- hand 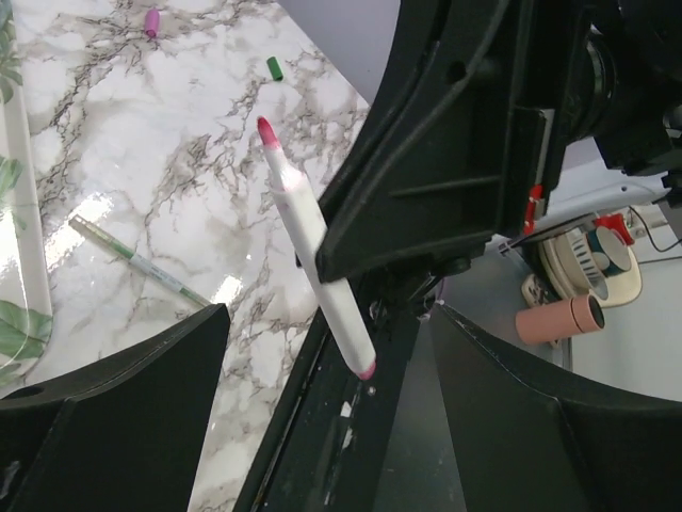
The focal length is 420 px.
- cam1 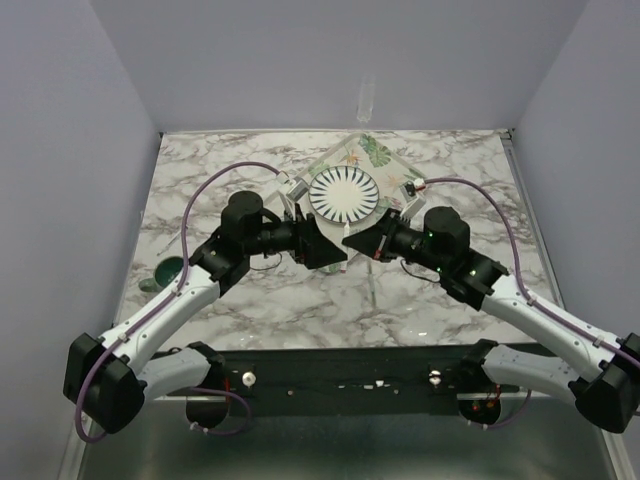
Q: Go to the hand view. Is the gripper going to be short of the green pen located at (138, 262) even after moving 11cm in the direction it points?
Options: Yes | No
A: Yes
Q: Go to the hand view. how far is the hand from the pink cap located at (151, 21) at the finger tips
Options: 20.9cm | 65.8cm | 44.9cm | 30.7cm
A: 44.9cm
